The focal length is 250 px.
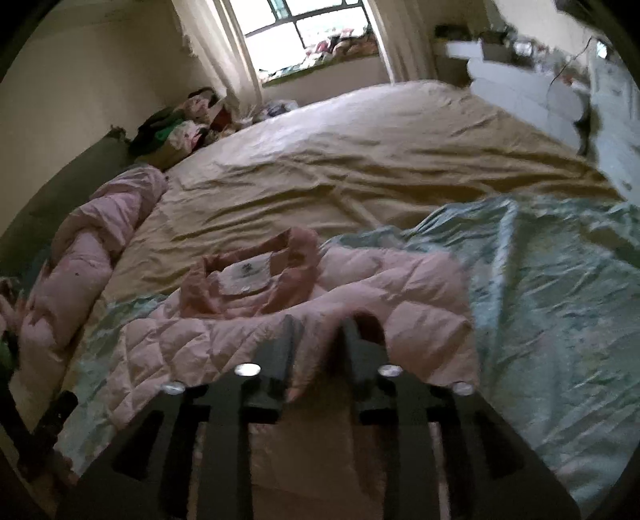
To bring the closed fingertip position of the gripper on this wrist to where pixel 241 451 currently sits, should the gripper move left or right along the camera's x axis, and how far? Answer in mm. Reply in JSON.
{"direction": "left", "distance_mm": 19}

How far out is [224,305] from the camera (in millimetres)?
341

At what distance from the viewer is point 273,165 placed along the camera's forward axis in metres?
0.69

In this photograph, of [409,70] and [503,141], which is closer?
[503,141]

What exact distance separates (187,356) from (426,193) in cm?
42.0

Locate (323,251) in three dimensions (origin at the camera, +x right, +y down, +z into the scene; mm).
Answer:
(6, -15, 340)

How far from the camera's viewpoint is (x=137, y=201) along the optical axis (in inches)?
32.87

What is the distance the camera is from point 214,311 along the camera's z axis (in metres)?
0.33

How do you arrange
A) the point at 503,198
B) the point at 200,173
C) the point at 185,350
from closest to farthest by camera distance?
1. the point at 185,350
2. the point at 503,198
3. the point at 200,173

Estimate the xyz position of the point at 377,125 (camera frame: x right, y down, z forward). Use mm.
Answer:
(185, -430, 672)

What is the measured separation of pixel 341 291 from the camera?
0.24m

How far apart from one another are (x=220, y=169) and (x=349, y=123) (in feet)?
1.79

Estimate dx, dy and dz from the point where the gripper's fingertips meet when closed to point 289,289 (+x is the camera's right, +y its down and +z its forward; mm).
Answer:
(-38, -2, 173)

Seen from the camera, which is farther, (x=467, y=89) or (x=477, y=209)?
(x=467, y=89)

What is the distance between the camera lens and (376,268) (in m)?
0.28

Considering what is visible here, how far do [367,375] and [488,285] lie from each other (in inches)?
9.80

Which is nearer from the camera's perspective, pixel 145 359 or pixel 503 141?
pixel 145 359

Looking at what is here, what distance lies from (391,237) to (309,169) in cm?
33.1

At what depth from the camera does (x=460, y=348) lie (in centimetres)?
17.3

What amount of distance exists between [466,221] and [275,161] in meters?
0.58

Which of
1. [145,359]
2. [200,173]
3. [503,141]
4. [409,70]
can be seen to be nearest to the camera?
[145,359]

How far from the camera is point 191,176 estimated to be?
1.04 meters

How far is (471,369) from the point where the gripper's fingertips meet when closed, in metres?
0.14

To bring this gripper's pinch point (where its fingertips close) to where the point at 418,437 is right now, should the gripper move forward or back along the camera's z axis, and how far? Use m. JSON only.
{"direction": "back", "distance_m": 0.083}

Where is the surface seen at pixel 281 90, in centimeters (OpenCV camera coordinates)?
(-38.3, -175.1, 205.1)

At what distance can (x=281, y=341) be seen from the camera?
9.7 cm

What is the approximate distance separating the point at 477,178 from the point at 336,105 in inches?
37.08
